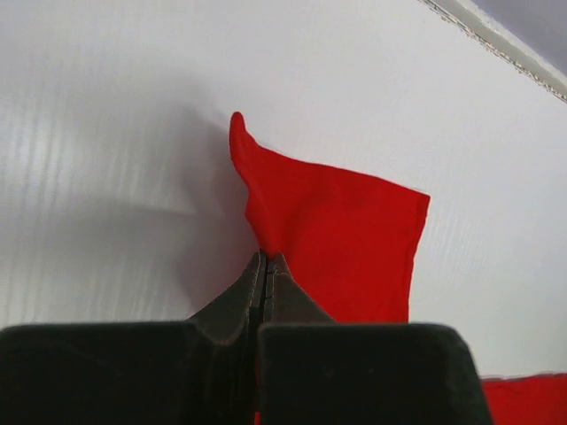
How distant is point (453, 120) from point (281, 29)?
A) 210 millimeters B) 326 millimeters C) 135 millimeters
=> C) 135 millimeters
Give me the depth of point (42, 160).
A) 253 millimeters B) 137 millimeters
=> B) 137 millimeters
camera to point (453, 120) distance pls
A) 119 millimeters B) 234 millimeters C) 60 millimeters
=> B) 234 millimeters
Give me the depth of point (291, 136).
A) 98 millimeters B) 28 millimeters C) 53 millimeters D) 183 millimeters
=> D) 183 millimeters
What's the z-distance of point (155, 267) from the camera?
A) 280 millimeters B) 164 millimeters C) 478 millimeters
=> B) 164 millimeters
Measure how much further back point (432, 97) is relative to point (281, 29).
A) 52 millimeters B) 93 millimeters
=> A) 52 millimeters
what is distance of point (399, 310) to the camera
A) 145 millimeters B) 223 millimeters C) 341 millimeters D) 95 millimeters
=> B) 223 millimeters
